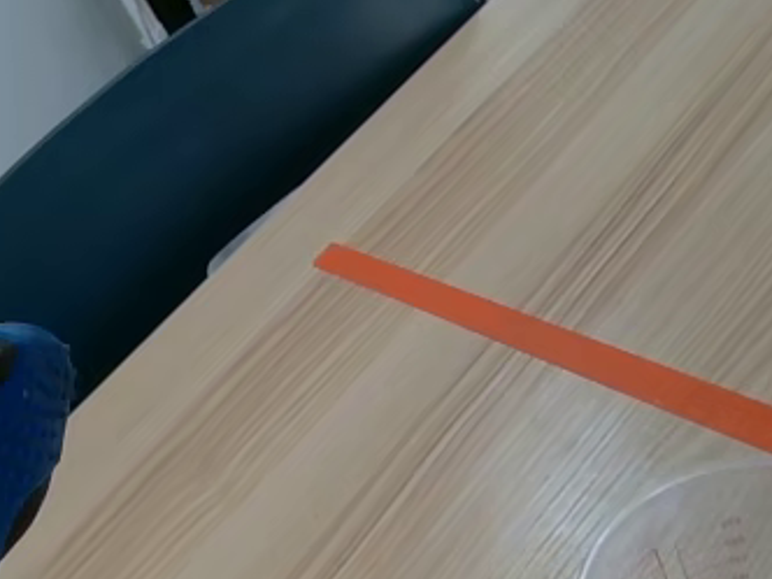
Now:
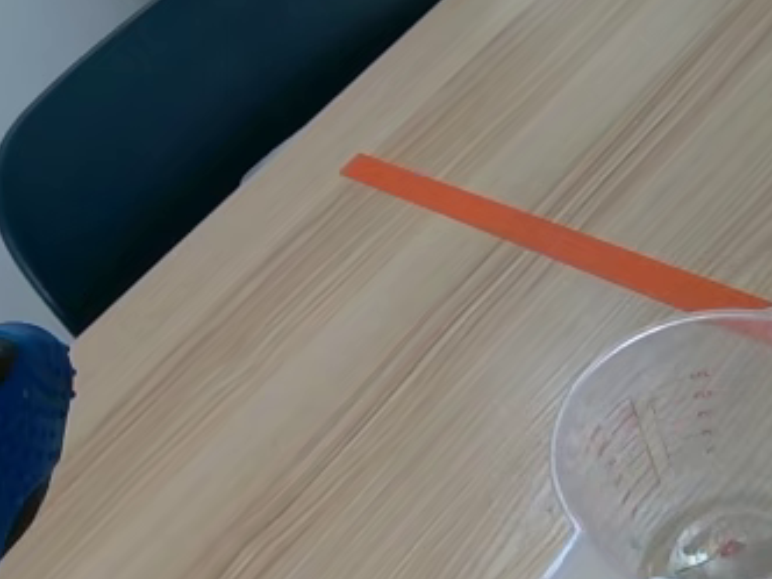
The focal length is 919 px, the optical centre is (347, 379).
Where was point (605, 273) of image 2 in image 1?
[606, 378]
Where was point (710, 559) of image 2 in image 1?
out of view
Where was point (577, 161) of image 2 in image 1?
[567, 252]
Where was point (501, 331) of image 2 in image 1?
[495, 445]
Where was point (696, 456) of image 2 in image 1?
out of view
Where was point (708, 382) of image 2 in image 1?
[740, 527]
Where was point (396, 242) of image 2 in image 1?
[376, 343]
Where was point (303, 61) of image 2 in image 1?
[269, 141]
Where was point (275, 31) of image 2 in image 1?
[239, 111]
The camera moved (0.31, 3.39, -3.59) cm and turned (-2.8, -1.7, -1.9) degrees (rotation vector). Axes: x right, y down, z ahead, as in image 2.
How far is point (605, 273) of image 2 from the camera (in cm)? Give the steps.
Same point in image 1: (606, 378)
Lens distortion: small
Without the rotation = (606, 378) rotated by (2.8, 1.7, 1.9) degrees = (637, 342)
Shift in y = 342 − 273 = 69 px
Pixels from centre = 342 − 379 = -37 px
Depth = (focal length × move down − pixels from centre × move ahead) ÷ shift = (919 × 3.39 − (-37) × (-3.59)) ÷ 69 = (3115.41 − 132.83) ÷ 69 = 2982.58 ÷ 69 = 43.2 cm
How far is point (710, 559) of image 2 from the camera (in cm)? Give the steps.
Same point in image 1: out of view, so can't triangulate
Depth ≈ 32.3 cm
